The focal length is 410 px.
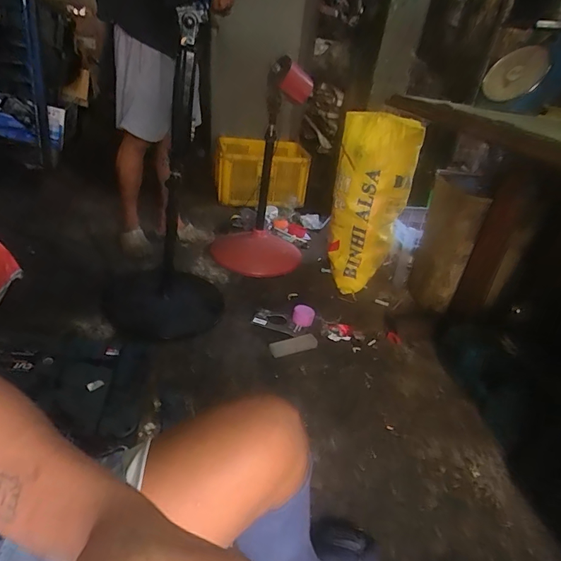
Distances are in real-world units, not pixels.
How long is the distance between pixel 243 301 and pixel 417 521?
858 millimetres

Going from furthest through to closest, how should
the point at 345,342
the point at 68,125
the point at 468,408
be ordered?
the point at 68,125, the point at 345,342, the point at 468,408

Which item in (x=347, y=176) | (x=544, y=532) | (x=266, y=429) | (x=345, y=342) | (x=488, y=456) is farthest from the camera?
(x=347, y=176)

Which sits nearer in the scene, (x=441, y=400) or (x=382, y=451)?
(x=382, y=451)

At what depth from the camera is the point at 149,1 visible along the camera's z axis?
4.007 feet

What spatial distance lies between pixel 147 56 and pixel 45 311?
0.90 metres

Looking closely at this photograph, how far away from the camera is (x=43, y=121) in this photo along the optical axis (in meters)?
2.17

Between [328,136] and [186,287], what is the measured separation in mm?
1493

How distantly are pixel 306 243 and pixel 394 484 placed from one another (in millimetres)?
1237

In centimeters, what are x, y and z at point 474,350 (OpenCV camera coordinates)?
(61.5, 22.1, 130.3)

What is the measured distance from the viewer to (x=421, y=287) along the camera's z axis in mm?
1638

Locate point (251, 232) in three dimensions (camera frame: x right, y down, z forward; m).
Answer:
(-0.129, -0.210, 1.812)

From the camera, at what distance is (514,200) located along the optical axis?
1.29 metres

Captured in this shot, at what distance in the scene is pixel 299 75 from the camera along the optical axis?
1618mm

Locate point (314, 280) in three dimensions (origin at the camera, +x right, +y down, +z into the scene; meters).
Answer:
(0.138, -0.001, 1.686)

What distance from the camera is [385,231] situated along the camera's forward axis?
1.57 metres

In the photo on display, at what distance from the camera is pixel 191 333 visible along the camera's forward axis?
1.29 meters

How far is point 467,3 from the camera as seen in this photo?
213.6cm

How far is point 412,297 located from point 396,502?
90.1 cm

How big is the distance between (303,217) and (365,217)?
64.0 centimetres

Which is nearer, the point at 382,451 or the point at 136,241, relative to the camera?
the point at 382,451

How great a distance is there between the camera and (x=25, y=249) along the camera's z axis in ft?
5.16

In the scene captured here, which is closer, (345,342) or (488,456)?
(488,456)
